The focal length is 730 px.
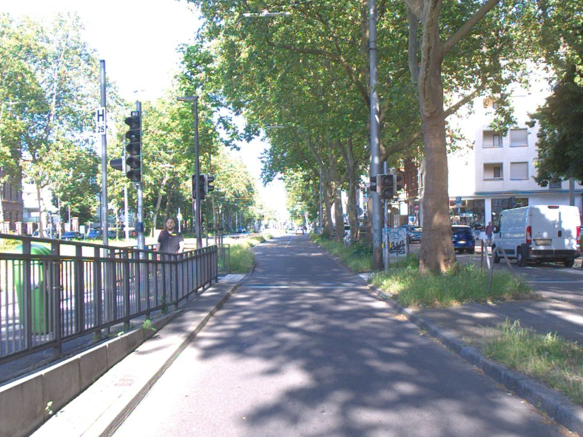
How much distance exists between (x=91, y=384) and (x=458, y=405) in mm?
3328

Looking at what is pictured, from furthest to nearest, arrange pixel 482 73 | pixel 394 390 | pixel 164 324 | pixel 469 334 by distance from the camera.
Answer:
pixel 482 73 > pixel 164 324 > pixel 469 334 > pixel 394 390

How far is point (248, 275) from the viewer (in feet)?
81.5

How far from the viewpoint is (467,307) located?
1296cm

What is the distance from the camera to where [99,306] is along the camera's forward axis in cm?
771

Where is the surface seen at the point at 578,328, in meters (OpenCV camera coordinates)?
(4.12, 1.50, 10.32)

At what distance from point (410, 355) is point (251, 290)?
1022cm

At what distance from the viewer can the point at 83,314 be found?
22.9 feet

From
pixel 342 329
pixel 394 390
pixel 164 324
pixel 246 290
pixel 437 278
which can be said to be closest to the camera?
pixel 394 390

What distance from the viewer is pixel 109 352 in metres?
7.41

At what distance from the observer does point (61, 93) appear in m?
73.0

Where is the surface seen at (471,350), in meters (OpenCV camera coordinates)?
(2.19, 1.53, 8.77)

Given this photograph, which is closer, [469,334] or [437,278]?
[469,334]

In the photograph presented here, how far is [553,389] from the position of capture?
6443mm

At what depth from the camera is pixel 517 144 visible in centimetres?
6619

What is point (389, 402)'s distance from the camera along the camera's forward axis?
259 inches

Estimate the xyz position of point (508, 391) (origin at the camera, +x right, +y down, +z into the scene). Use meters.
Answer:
(2.10, 1.60, 6.96)

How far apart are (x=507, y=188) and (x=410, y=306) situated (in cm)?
5557

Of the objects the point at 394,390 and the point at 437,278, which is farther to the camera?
the point at 437,278

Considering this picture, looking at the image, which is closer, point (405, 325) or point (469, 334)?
point (469, 334)

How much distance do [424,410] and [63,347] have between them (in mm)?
3176

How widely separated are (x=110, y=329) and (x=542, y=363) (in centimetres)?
467

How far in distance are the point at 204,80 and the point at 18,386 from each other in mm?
24320
